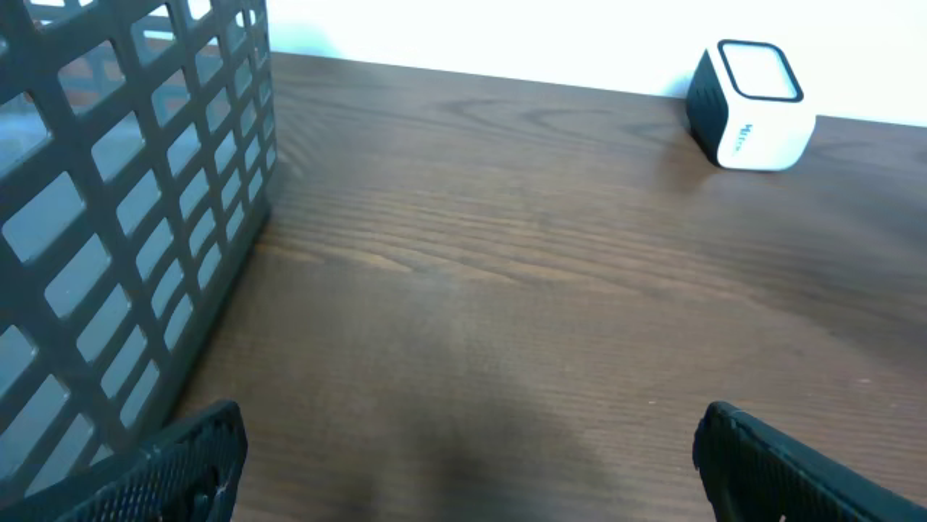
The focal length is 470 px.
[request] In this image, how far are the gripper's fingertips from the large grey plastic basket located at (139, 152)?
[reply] 15.7 centimetres from the fingertips.
